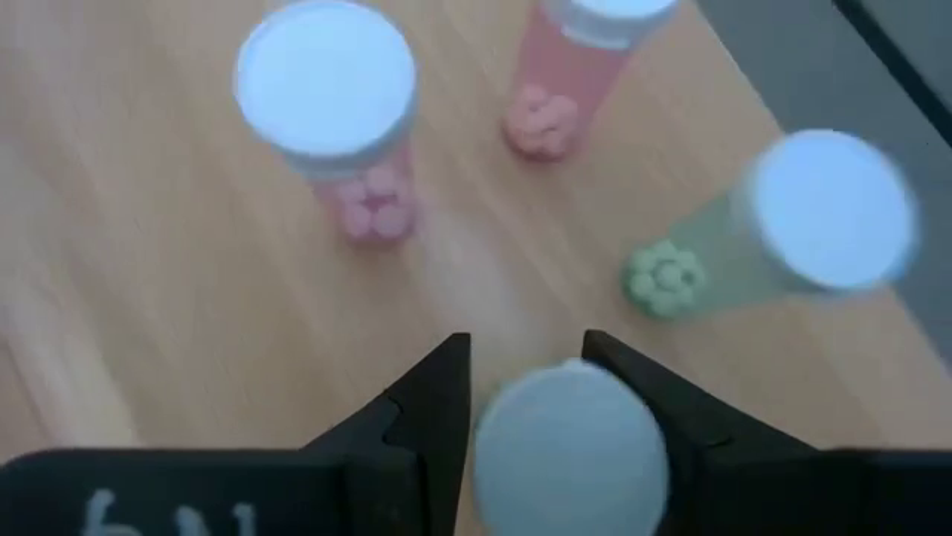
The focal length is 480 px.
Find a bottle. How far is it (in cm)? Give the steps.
Pixel: (808, 231)
Opposite edges: (757, 160), (776, 297)
Size in pixels = √((776 − 757)² + (297 − 160)²) = 138 px
True size ≈ 2.3 cm
Depth = focal length × true size / size in pixels = 480 × 2.3 / 138 = 8.0 cm
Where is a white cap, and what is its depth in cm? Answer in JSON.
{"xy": [325, 69], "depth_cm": 7.1}
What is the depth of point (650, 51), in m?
0.15
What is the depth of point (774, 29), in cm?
132.4
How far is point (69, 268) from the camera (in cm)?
12.1
